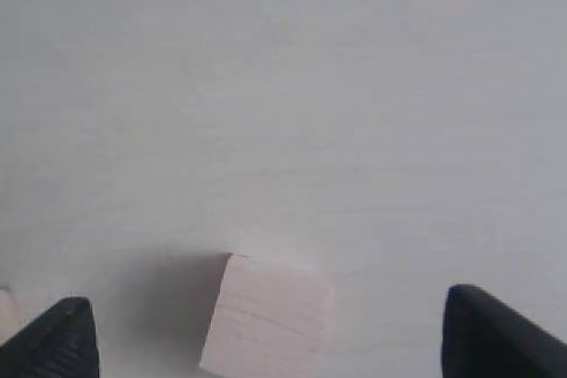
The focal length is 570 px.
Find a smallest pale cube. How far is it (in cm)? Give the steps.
Position in the image: (273, 310)
Edge pixels: (215, 311), (323, 341)
Span in the image = √((323 − 215)² + (341 − 311)²) = 112 px
Physical span ≈ 3.9 cm
Distance from the camera = focal length × physical span ÷ span in the image = 570 × 3.9 ÷ 112 = 19.8 cm
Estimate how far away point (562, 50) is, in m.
0.245
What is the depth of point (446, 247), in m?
0.239
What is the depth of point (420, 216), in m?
0.241
